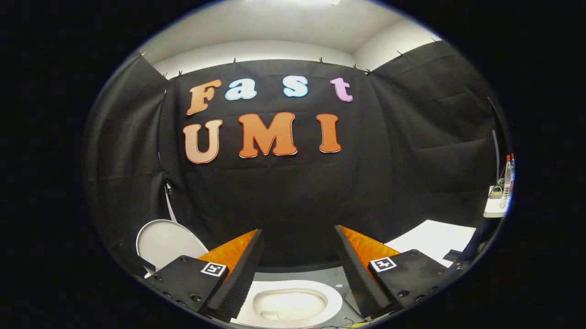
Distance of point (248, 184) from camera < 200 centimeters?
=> Yes
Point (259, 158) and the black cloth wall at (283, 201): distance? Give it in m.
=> Roughly 0.393 meters
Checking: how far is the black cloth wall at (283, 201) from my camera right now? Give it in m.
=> Roughly 1.065 meters
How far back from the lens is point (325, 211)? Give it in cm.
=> Roughly 111.4 centimeters
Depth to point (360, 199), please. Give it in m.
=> Roughly 1.141 meters
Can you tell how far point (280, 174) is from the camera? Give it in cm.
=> Roughly 104.8 centimeters
